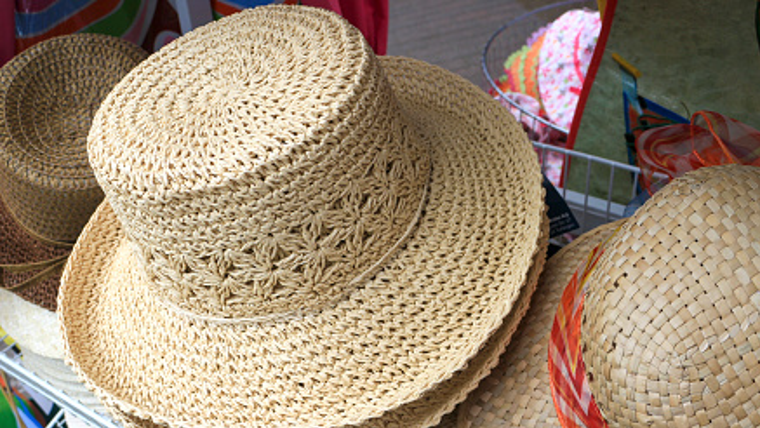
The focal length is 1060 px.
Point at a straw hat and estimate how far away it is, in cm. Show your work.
Pixel: (291, 261)
Edge pixels: (65, 331), (527, 143)
Span in pixels = √((527 − 65)² + (331 − 143)²) = 499 px
Real span ≈ 35.0 cm
Depth = focal length × real span ÷ span in pixels = 1060 × 35.0 ÷ 499 = 74.3 cm
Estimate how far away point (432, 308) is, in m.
0.749
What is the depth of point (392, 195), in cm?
74.4
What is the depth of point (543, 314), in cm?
77.3
